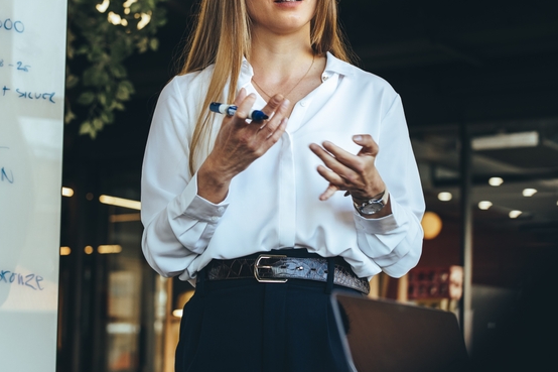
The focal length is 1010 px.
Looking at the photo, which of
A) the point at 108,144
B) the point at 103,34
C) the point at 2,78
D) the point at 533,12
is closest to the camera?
the point at 2,78

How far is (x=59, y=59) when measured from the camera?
235cm

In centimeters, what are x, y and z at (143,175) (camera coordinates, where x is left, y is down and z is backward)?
(25, -2, -185)

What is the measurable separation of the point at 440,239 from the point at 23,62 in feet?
18.5

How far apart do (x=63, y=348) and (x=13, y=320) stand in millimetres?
7149

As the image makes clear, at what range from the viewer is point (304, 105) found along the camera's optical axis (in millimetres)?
1800

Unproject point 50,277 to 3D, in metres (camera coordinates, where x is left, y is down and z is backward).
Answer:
(0.52, 0.21, -2.32)

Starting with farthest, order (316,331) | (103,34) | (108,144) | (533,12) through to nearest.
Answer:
(108,144), (533,12), (103,34), (316,331)

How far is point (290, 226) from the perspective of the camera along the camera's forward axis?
1.68 meters

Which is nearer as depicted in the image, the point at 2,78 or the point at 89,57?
the point at 2,78

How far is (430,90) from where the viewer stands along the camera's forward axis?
767cm

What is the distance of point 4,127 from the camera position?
2.27 meters

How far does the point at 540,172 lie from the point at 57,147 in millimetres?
5455

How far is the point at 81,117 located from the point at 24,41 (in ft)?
14.9

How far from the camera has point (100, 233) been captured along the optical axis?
933cm

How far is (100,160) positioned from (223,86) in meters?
7.54

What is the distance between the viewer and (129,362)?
9109 millimetres

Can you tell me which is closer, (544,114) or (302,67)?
(302,67)

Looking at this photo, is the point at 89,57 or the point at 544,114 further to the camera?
the point at 544,114

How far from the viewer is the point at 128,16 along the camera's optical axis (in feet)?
13.7

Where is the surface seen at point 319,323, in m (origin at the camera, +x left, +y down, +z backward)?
(-0.07, 0.22, -1.64)

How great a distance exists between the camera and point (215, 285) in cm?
169

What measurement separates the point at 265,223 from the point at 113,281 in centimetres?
777
